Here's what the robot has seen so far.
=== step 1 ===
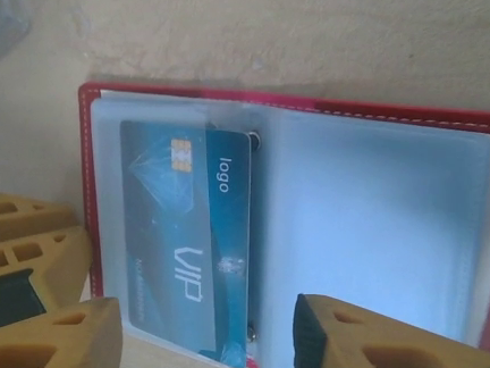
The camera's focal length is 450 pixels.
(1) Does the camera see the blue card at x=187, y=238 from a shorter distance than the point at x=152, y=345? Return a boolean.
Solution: True
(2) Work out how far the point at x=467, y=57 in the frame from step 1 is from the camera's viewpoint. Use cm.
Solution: 11.8
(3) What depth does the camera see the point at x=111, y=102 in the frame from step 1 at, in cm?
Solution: 16.6
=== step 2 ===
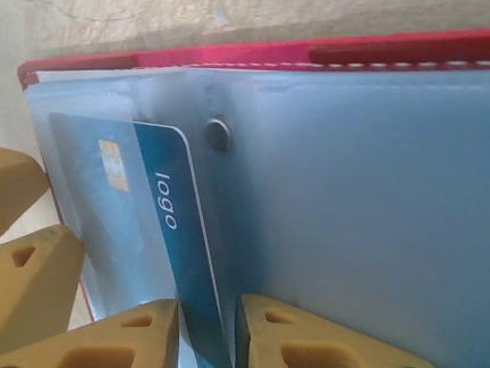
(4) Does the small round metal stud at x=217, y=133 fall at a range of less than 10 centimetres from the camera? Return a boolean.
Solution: True
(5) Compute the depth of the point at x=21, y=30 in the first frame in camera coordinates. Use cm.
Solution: 19.5
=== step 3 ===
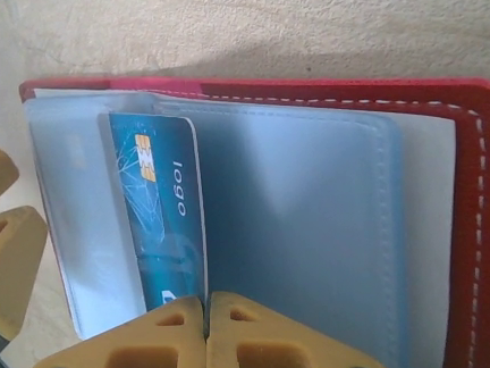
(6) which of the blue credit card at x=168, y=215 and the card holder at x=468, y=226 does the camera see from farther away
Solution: blue credit card
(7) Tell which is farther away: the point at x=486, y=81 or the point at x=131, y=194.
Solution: point at x=131, y=194
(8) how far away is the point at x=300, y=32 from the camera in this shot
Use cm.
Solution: 8.3
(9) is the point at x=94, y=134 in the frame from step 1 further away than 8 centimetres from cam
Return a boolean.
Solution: True
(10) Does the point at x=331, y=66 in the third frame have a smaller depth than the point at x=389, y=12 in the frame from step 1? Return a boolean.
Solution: True
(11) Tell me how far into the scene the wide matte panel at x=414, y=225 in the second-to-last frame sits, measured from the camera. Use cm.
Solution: 6.1
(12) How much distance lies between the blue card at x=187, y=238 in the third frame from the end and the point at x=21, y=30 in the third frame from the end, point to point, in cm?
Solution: 12.7
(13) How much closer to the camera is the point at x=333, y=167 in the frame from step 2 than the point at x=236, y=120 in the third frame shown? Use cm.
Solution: 2.5
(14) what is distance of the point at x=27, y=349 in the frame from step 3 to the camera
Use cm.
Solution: 30.2
